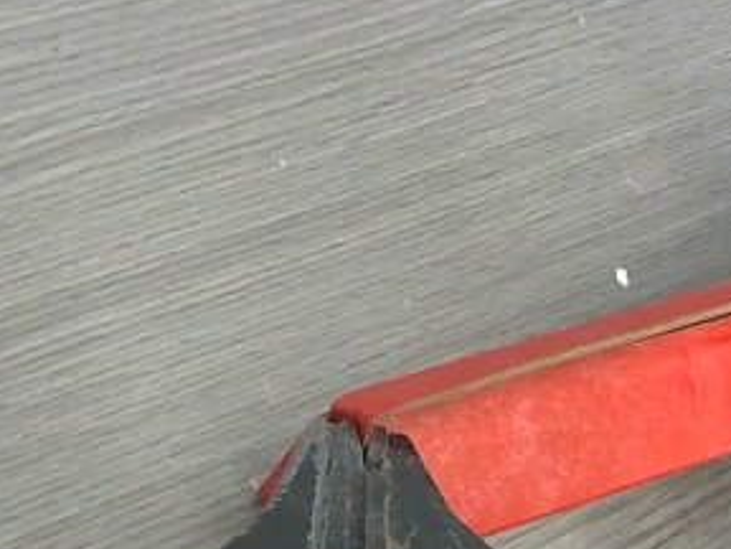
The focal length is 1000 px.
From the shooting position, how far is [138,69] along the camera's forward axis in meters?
0.265

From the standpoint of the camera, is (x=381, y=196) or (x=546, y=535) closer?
(x=546, y=535)

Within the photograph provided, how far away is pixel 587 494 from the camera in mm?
153

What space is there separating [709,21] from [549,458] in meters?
0.208

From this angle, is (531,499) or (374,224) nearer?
(531,499)

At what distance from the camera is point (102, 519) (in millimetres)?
217

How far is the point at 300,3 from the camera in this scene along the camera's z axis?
0.284 meters

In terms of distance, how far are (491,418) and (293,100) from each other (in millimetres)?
142

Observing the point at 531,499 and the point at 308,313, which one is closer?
the point at 531,499

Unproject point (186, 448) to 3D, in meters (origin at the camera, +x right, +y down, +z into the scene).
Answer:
(-0.041, 0.040, 0.227)

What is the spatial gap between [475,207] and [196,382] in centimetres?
8.9

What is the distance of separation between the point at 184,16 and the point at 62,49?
0.110ft

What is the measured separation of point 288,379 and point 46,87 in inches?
3.83

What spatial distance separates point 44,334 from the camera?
23.1cm

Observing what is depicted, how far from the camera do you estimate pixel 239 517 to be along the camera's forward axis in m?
0.223

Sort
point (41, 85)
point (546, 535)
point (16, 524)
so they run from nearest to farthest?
point (16, 524) → point (546, 535) → point (41, 85)

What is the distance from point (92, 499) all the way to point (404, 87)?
0.453 feet

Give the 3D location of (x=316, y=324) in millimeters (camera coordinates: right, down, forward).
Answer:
(-12, 12, 246)

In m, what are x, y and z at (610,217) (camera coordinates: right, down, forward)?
(0.068, -0.016, 0.276)

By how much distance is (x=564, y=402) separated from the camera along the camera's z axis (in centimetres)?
15.6

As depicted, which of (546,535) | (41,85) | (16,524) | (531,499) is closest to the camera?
(531,499)

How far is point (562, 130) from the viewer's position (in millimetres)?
285

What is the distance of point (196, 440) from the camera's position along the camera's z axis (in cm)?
22.8
